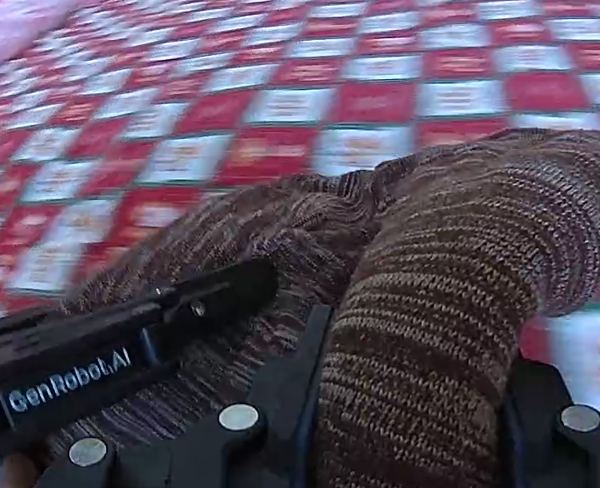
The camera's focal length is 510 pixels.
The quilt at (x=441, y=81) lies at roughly 54 centimeters from the camera.
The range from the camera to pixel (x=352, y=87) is 57 centimeters.
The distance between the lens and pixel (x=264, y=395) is 9 centimeters.
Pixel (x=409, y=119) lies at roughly 50 centimeters from the camera.
